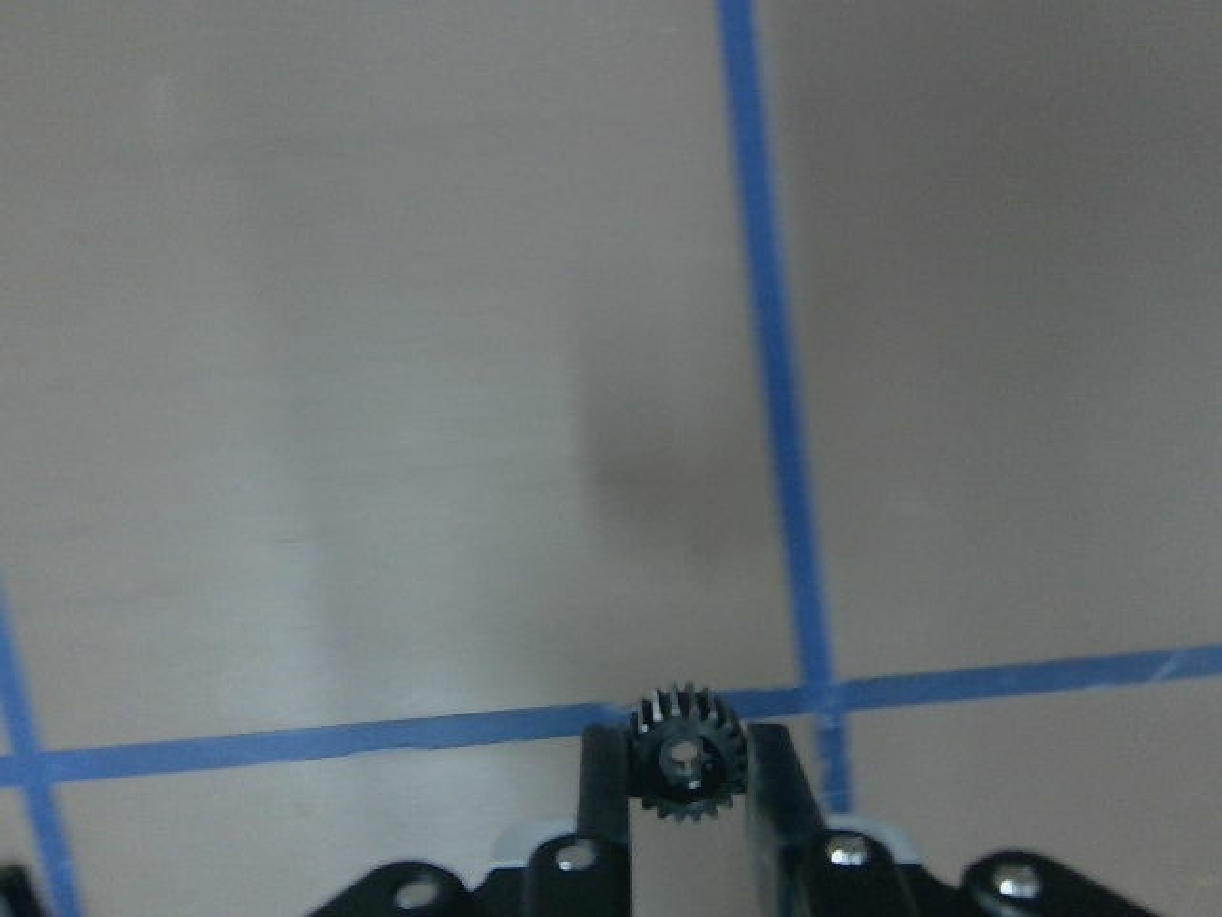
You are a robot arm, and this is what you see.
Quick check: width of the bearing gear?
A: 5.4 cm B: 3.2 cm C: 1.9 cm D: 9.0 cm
C
